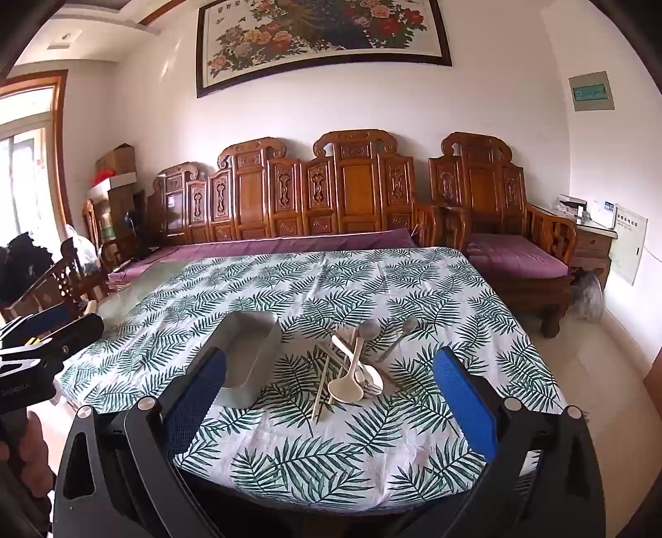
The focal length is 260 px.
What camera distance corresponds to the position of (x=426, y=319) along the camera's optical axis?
1.742 feet

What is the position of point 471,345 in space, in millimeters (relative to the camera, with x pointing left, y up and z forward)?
(-279, -131, 434)

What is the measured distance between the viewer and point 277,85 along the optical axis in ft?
4.376

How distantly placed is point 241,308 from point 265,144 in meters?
1.311

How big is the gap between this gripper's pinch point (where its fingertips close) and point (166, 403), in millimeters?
85

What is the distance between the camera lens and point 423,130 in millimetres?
1345

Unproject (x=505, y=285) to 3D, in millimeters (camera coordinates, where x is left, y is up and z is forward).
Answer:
(-778, -27, 933)

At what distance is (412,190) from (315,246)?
0.696m

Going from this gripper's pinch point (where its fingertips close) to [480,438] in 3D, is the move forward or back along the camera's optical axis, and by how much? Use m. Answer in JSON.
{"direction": "back", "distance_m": 0.066}

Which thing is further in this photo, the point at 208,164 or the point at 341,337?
the point at 208,164

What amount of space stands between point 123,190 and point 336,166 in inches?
70.54

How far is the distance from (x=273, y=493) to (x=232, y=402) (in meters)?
0.160

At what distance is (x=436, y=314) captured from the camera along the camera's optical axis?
544 millimetres

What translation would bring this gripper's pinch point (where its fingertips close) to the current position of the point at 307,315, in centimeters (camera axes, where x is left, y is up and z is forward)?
(5.3, -4.8, 46.2)

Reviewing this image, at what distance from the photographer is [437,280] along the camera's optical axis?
0.684 meters

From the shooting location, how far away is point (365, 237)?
4.539 feet

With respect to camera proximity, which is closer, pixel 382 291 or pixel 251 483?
pixel 251 483

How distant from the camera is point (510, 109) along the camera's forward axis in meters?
1.125

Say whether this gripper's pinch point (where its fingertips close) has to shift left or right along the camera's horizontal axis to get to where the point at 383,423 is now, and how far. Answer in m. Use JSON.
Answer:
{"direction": "right", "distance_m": 0.076}

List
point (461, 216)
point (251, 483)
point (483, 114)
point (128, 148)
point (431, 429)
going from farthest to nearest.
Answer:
point (128, 148) > point (483, 114) > point (461, 216) > point (431, 429) > point (251, 483)

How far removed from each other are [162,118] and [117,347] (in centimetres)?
201.4

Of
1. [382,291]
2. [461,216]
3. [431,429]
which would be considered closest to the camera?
[431,429]

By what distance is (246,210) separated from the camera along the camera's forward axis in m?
1.636

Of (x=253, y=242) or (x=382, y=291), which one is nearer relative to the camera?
(x=382, y=291)

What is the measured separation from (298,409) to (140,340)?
0.479m

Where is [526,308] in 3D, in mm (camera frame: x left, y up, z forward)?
(-958, -142, 964)

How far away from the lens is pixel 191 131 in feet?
4.999
